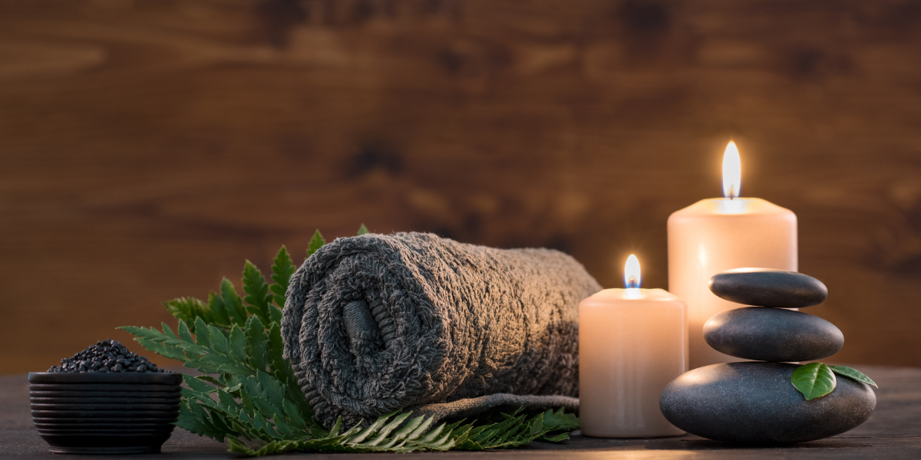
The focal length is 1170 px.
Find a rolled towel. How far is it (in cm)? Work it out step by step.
Pixel: (434, 326)
Edge pixels: (282, 330), (577, 323)
Size in pixels = √((577 - 282)² + (330 - 323)²) = 295 px
Physical size ≈ 16.0 cm
Distance from the camera = focal length · physical size / size in pixels = 1170 · 16.0 / 295 = 63.5 cm
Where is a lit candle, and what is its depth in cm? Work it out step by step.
Pixel: (724, 250)
Edge pixels: (691, 366), (737, 149)
Size in pixels = √((737 - 691)² + (366 - 149)²) = 222 px
Physical size ≈ 13.6 cm
Distance from the camera = focal length · physical size / size in pixels = 1170 · 13.6 / 222 = 71.7 cm
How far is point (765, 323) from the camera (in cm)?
63.3
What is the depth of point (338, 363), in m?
0.625
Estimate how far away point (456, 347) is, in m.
0.623
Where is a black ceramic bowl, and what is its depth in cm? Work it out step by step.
Pixel: (104, 409)
Edge pixels: (32, 409), (178, 411)
Size in pixels = √((178 - 32)² + (411 - 409)²) = 146 px
Physical size ≈ 7.3 cm
Distance from the camera = focal length · physical size / size in pixels = 1170 · 7.3 / 146 = 58.5 cm
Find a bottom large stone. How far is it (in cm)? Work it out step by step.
Pixel: (760, 405)
Edge pixels: (659, 399), (871, 410)
Size in pixels = √((871 - 659)² + (410 - 399)²) = 212 px
Physical size ≈ 11.3 cm
Distance from the camera = focal length · physical size / size in pixels = 1170 · 11.3 / 212 = 62.4 cm
